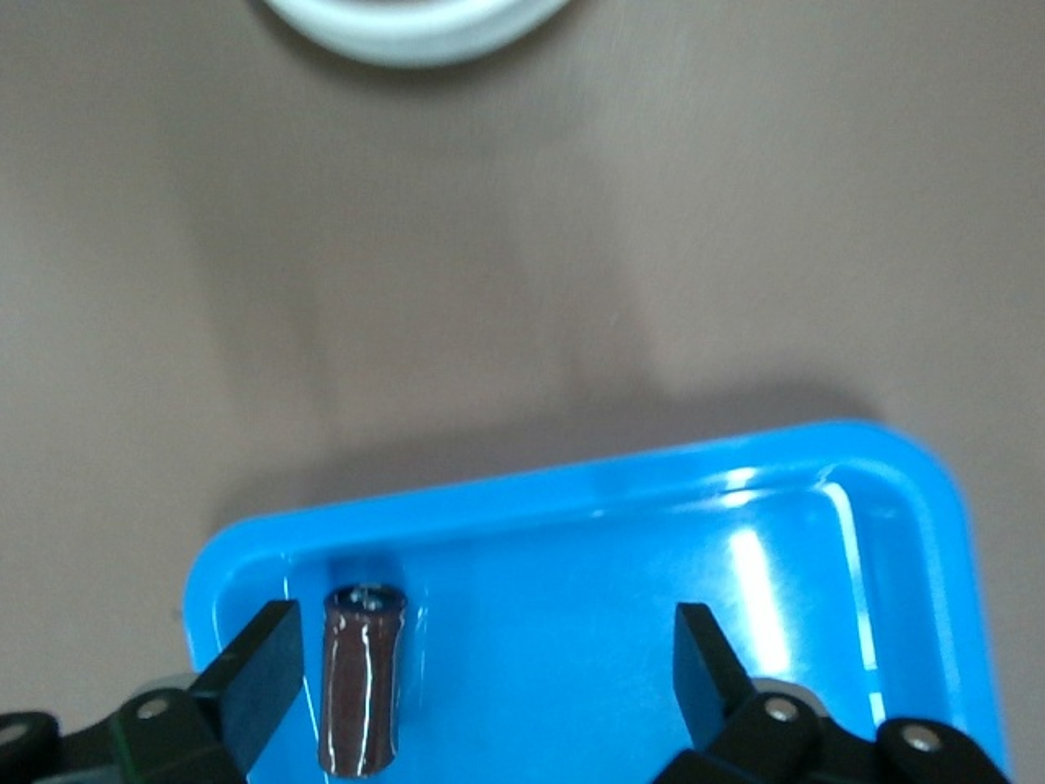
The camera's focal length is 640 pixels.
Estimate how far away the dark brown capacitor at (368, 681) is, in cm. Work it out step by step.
Real span ≈ 2.5 cm
Edges: (323, 679), (395, 683)
Span in the image = √((395 - 323)² + (683 - 679)²) = 72 px
Depth = focal length · real span / span in the image = 640 · 2.5 / 72 = 22.2 cm
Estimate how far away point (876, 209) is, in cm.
21.4
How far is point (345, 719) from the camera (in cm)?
22.0
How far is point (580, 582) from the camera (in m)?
0.23
